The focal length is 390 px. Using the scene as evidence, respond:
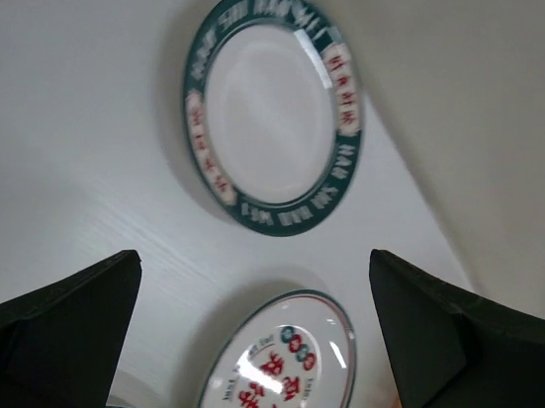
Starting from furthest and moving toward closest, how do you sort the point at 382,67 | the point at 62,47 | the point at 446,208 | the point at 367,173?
the point at 446,208, the point at 367,173, the point at 382,67, the point at 62,47

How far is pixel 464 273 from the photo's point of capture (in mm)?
635

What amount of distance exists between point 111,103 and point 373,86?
27.9 cm

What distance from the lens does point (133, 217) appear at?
260mm

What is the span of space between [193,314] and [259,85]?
193 millimetres

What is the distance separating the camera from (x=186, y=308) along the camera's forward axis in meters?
0.292

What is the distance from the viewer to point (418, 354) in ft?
0.334

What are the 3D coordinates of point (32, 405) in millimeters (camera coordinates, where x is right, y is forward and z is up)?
(-52, 81, -44)

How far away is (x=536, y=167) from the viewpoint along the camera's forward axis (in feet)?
1.320

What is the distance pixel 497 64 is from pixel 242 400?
365 mm

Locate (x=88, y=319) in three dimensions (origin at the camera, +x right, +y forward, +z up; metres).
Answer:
(-0.052, 0.107, -0.033)

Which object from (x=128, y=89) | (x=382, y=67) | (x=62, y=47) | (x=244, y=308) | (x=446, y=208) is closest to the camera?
(x=62, y=47)

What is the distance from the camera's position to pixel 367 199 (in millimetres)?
438

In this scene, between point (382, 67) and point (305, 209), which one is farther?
point (382, 67)

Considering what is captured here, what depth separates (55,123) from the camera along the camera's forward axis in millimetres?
227

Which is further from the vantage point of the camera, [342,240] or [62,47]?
[342,240]

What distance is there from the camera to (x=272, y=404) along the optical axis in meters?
0.357

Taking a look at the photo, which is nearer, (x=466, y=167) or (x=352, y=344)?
(x=352, y=344)

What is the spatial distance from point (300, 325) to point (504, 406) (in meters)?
0.318

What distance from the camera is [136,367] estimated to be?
267mm

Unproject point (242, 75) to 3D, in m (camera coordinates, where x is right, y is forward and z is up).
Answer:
(-0.024, 0.313, 0.103)

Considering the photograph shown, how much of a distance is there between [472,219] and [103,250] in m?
0.478

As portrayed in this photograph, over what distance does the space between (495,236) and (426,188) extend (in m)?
0.125
